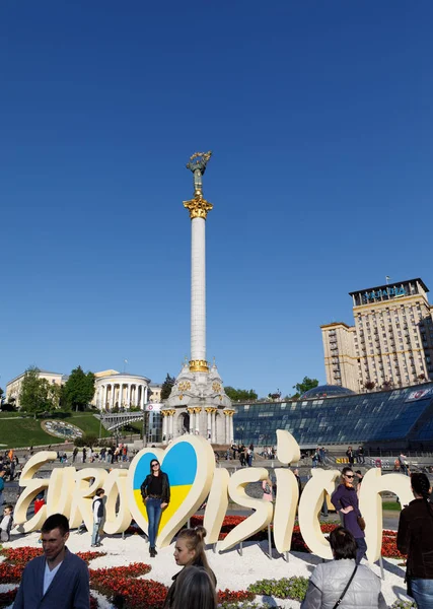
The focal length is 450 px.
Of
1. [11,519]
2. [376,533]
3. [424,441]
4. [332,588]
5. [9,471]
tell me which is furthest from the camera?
[424,441]

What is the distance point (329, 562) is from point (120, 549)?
11012mm

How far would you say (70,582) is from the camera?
15.0ft

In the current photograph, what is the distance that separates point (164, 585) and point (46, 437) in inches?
2953

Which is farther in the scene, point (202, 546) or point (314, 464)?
point (314, 464)

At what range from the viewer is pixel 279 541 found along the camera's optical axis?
11.8 meters

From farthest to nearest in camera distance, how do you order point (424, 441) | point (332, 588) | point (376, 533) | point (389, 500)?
point (424, 441)
point (389, 500)
point (376, 533)
point (332, 588)

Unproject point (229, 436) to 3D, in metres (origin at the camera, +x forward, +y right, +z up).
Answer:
(57.53, 1.70, -17.05)

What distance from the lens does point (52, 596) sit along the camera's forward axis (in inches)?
178

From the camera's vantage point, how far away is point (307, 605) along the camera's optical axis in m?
4.46

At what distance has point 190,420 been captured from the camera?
55500 millimetres

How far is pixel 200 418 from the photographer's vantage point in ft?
180

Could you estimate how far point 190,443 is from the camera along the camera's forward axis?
44.6ft

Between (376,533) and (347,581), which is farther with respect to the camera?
(376,533)

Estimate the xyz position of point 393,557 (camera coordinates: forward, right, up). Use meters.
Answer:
(12.29, 4.88, -6.96)

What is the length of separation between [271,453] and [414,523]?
45.1m

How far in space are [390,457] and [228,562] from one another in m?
31.5

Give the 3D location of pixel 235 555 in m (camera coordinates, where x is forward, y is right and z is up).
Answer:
(12.80, 0.55, -7.20)

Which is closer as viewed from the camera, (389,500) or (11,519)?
(11,519)

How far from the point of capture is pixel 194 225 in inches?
2562

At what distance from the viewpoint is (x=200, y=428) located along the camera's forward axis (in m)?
54.4

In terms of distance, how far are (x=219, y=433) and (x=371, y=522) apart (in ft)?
154

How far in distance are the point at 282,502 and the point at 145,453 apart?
200 inches
